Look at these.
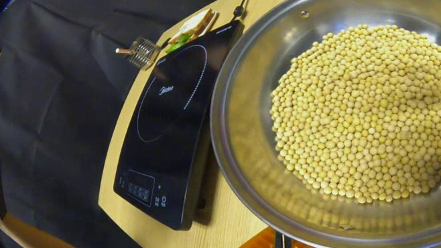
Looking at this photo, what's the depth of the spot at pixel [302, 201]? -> The scene depth at the spot at pixel [302, 201] is 5.6 inches.
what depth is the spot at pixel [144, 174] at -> The distance between the lens and the spot at pixel [144, 174] is 11.5 inches.
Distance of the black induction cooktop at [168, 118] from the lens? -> The black induction cooktop at [168, 118] appears at a camera distance of 12.0 inches.
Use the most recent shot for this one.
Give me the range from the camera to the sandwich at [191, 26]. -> The sandwich at [191, 26] lies at roughly 18.4 inches from the camera.
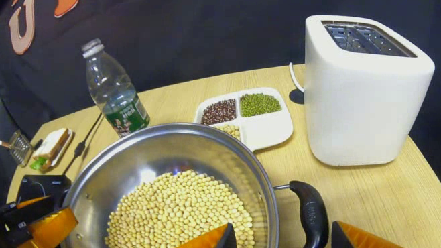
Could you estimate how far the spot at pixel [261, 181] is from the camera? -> The depth of the spot at pixel [261, 181] is 6.8 inches.
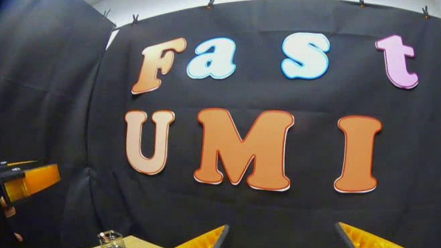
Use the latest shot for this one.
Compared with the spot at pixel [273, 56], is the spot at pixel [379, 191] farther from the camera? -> no
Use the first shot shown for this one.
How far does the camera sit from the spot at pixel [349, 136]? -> The distance from the camera to the spot at pixel [349, 136] comes out to 5.8 inches.
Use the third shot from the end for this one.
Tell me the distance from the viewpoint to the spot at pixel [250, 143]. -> From where the picture was taken, the spot at pixel [250, 143] is about 7.5 inches away.
